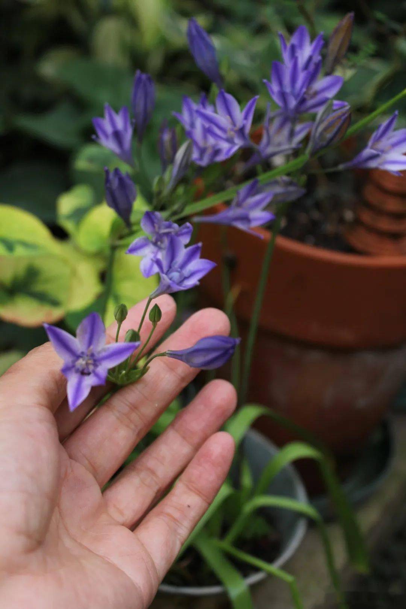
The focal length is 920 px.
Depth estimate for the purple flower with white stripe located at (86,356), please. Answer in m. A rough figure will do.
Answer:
Around 0.44 m.
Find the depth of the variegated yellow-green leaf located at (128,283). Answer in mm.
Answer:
616 mm from the camera.
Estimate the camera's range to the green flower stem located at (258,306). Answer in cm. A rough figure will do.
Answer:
54 cm from the camera.
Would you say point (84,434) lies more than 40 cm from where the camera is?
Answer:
yes
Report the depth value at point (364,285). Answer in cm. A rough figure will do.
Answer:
It's roughly 61 cm from the lens.
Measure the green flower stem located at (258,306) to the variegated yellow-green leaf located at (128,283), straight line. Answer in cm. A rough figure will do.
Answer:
It's about 11 cm.
